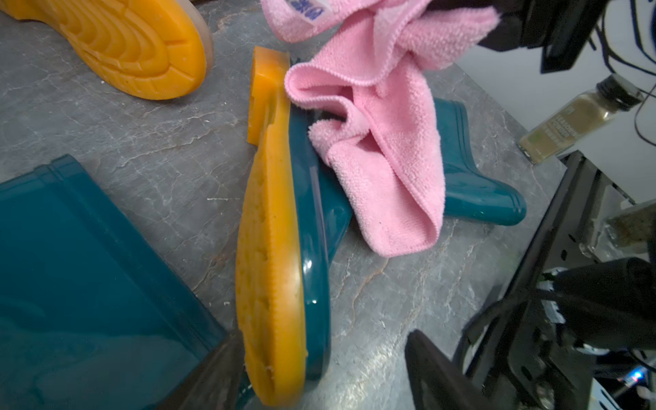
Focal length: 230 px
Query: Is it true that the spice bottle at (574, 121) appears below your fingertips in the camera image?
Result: no
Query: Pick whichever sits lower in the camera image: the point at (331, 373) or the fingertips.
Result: the point at (331, 373)
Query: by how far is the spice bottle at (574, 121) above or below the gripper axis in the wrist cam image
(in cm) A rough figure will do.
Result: 5 up
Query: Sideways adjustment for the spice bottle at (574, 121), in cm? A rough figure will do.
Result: 31 right
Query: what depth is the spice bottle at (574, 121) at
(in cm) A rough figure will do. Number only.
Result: 29
